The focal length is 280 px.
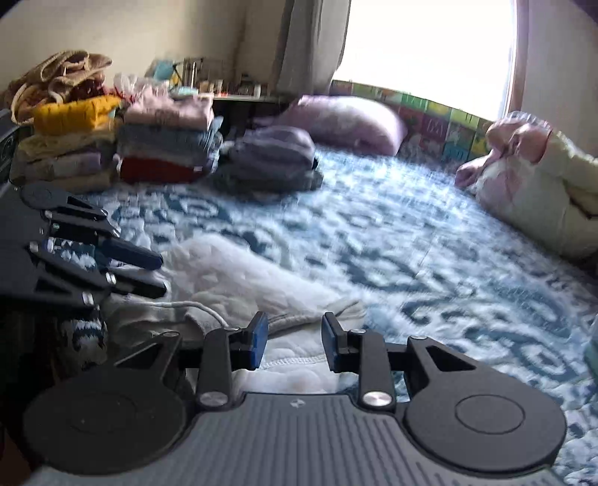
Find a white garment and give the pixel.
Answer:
[239, 276]

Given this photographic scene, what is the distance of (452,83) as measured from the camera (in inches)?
54.05

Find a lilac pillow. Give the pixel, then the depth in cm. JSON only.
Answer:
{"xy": [344, 119], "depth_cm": 125.2}

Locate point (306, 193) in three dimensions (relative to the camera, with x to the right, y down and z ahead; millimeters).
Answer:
(23, -133, 619)

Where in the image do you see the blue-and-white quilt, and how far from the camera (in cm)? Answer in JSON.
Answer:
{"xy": [411, 239], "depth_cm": 49.7}

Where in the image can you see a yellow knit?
(75, 111)

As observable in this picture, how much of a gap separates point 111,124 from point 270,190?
1.356ft

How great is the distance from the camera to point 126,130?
504 mm

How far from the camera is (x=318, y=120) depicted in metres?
1.308

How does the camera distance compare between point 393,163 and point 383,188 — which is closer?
point 383,188

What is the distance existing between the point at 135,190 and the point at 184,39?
1.817 metres

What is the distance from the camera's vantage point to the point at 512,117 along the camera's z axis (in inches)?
25.06

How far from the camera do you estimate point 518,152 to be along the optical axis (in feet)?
1.895

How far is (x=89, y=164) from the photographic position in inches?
18.16

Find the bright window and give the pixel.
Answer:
(429, 49)

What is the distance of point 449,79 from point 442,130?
38.9 centimetres

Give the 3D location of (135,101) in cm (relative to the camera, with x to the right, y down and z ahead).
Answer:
(-39.0, -36.7, 52.2)

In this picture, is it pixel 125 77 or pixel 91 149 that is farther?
pixel 125 77

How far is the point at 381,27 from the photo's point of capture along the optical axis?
1393 millimetres

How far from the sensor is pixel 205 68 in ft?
5.718

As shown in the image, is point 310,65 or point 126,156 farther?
point 310,65

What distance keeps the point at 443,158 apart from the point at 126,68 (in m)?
2.171

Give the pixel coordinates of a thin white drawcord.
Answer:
(196,304)
